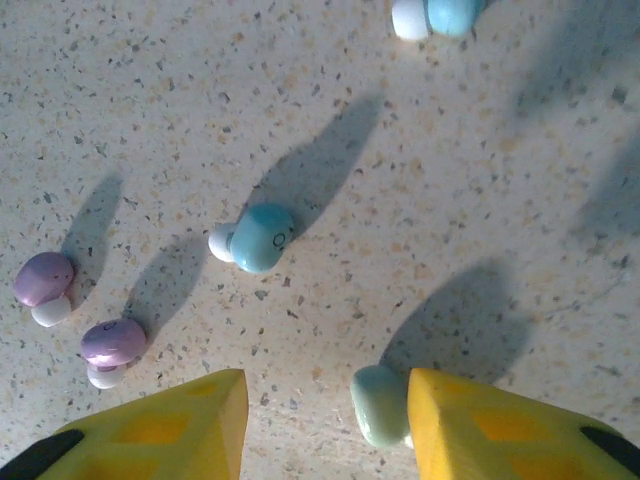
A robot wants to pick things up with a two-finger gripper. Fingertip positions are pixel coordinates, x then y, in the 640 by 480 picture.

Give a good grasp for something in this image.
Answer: [[237, 183], [284, 304]]

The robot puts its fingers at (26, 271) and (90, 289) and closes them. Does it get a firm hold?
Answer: Yes

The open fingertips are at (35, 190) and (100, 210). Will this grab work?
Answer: No

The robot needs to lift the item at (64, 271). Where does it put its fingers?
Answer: [[52, 344], [57, 231]]

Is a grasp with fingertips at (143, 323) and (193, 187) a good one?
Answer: No

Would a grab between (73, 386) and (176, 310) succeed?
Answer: Yes

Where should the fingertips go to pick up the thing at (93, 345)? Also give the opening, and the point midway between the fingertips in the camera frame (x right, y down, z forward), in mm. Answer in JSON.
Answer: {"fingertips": [[94, 315], [151, 376]], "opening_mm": 32, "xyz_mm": [-71, 36, 138]}

